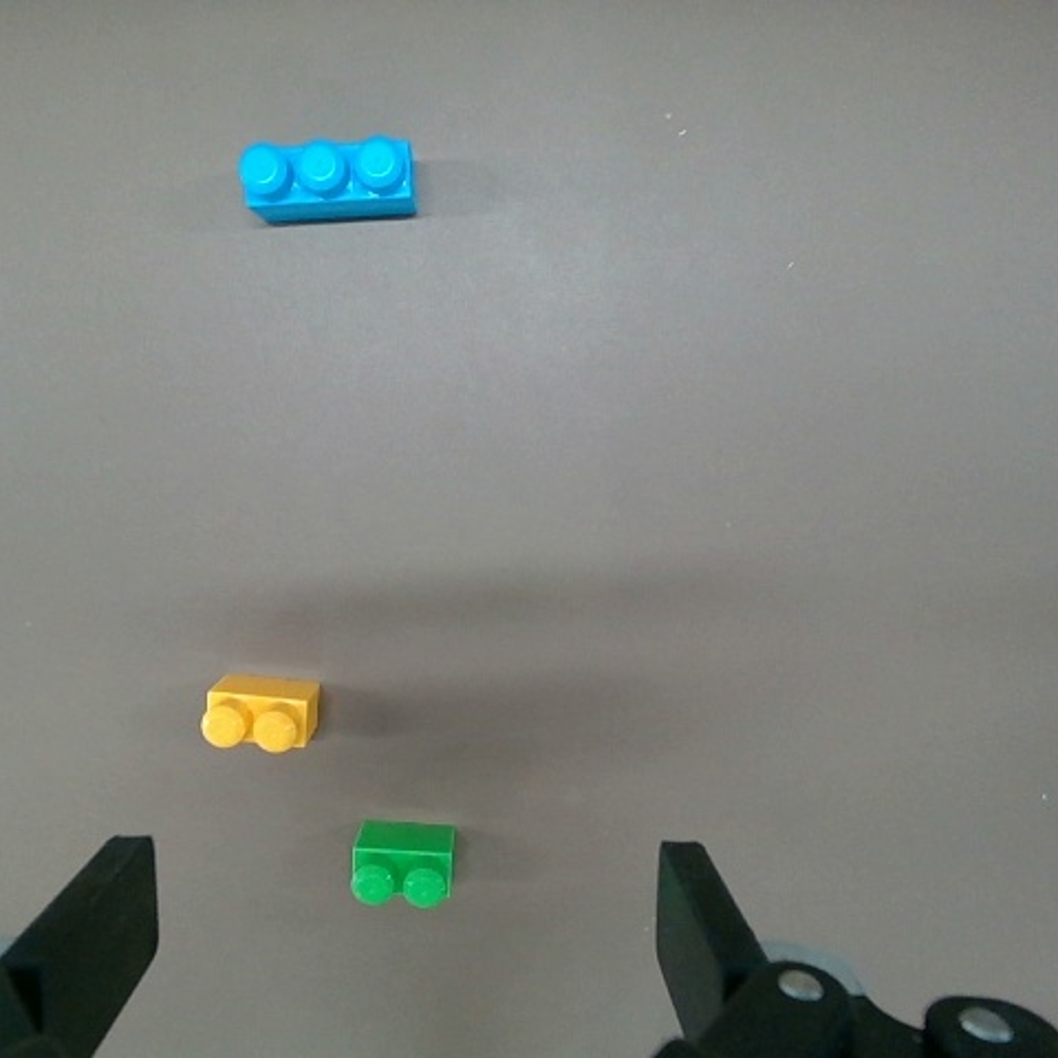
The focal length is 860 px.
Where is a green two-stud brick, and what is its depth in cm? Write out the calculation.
Location: (406, 865)
Edges: (351, 861), (452, 866)
Size in the image = √((452 - 351)² + (866 - 861)²) = 101 px
Physical size ≈ 6.3 cm
Distance = focal length × physical size / size in the image = 860 × 6.3 / 101 = 53.6 cm
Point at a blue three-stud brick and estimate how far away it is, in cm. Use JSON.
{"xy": [327, 177], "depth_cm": 45.8}
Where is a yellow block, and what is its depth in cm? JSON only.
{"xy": [263, 715], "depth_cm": 51.0}
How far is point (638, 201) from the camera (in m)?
0.505
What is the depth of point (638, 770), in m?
0.559
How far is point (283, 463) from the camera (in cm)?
53.6
